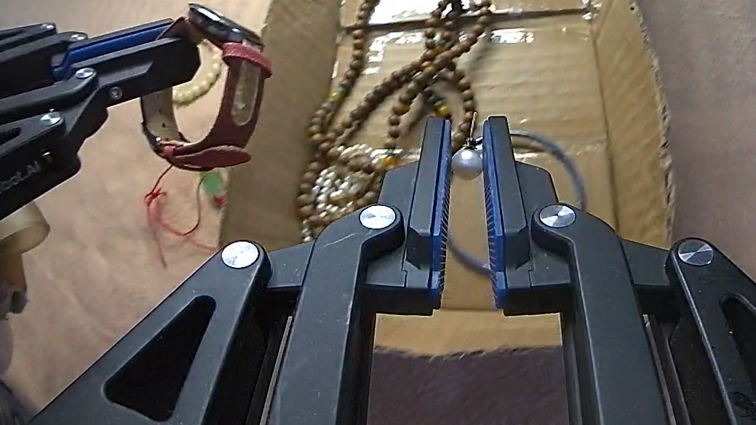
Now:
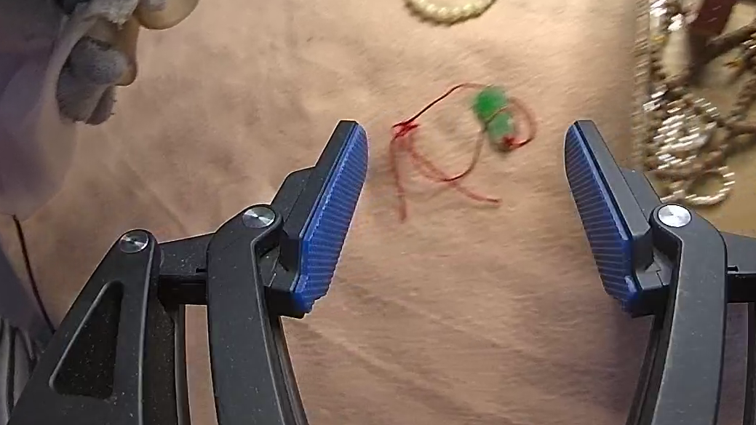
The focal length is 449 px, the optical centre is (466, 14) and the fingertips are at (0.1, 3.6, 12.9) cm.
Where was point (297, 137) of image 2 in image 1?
[107, 211]
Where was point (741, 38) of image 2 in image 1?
[411, 72]
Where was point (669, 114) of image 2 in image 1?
[327, 164]
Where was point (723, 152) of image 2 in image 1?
[376, 196]
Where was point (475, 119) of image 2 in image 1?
[200, 183]
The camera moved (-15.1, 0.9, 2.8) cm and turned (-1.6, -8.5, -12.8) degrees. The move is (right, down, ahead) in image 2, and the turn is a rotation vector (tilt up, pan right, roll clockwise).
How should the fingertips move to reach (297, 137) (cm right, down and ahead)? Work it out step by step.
Match in image 1: (107, 211)
Lens distortion: too large to triangulate
Depth by eye ≈ 22.9 cm
Right of the camera ≈ -9.3 cm
Down from the camera ≈ 6.8 cm
From the fingertips = (right, down, depth) - fingertips = (-9.3, 6.8, 22.9) - (0.1, 3.6, 12.9) = (-9.4, 3.2, 10.0) cm
Between the fingers? no
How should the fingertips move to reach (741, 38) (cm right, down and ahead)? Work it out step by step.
Match in image 1: (411, 72)
Lens distortion: too large to triangulate
Depth by eye ≈ 22.1 cm
Right of the camera ≈ 15.7 cm
Down from the camera ≈ 1.4 cm
From the fingertips = (right, down, depth) - fingertips = (15.7, 1.4, 22.1) - (0.1, 3.6, 12.9) = (15.6, -2.2, 9.2) cm
Between the fingers? no
